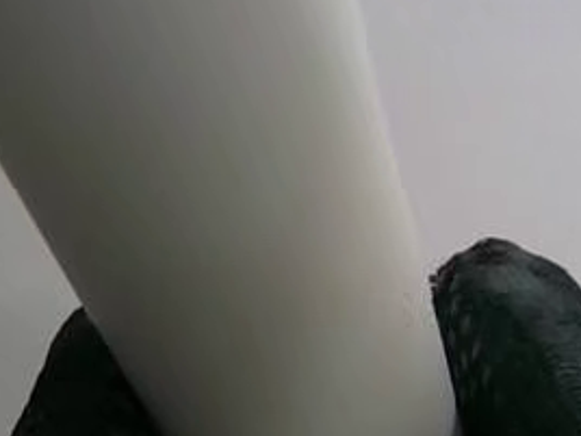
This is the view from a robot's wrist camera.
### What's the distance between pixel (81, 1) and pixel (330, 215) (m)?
0.022 m

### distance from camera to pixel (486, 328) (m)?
0.075 m

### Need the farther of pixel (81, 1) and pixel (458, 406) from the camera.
pixel (458, 406)

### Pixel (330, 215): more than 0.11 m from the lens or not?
no

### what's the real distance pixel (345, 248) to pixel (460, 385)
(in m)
0.023 m

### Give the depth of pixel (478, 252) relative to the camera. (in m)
0.085 m

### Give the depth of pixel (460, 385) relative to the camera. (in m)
0.078 m

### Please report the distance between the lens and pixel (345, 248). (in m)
0.062 m

